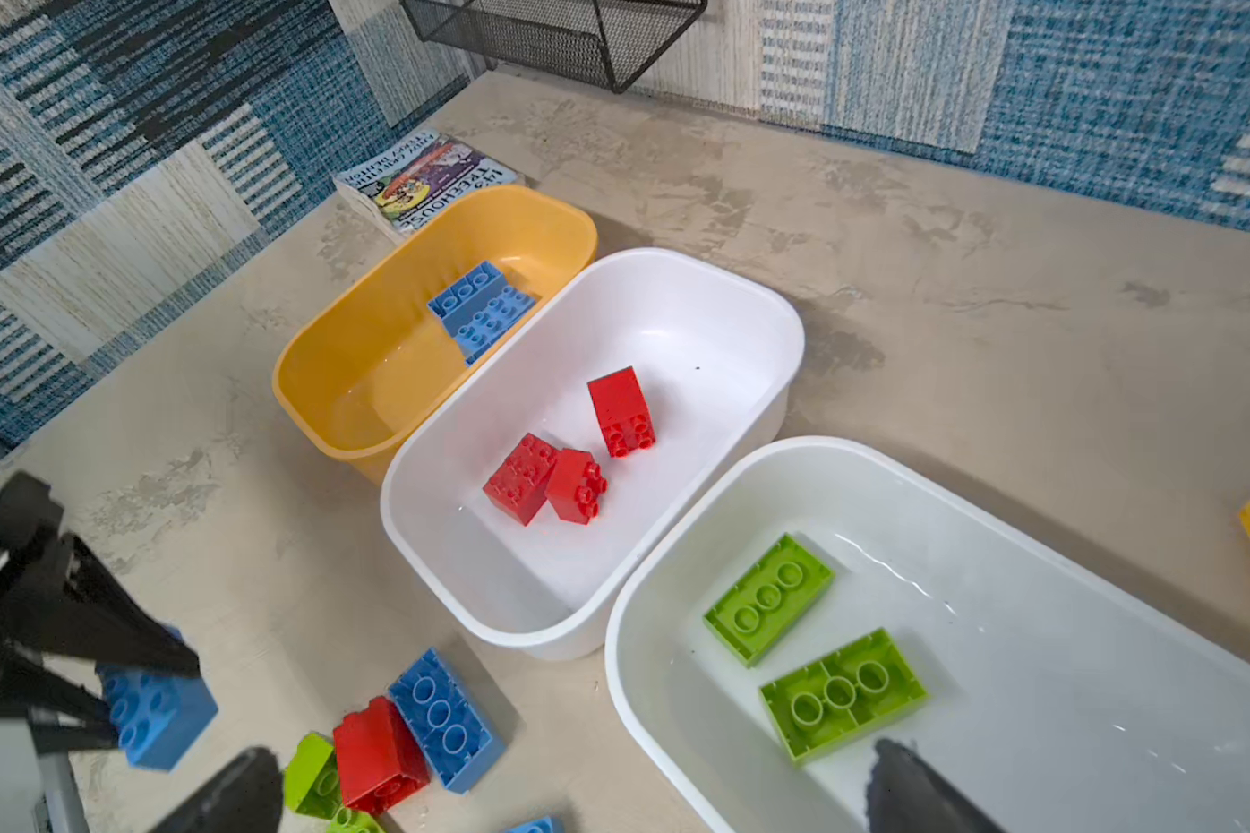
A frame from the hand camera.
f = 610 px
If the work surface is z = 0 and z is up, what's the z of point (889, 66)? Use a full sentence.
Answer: Relative to the work surface, the height of point (889, 66) is 0.043 m.
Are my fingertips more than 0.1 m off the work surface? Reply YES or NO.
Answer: YES
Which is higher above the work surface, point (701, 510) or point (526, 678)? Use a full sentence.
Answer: Of point (701, 510) and point (526, 678), point (701, 510) is higher.
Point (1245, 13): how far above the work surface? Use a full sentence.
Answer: Point (1245, 13) is 0.092 m above the work surface.
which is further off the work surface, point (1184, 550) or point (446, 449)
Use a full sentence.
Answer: The one that's higher is point (446, 449).
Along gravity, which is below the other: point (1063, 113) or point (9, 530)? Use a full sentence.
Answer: The one that's lower is point (1063, 113).
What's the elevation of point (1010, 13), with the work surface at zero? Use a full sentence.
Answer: Relative to the work surface, the height of point (1010, 13) is 0.083 m.
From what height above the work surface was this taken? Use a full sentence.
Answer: The camera is 0.325 m above the work surface.
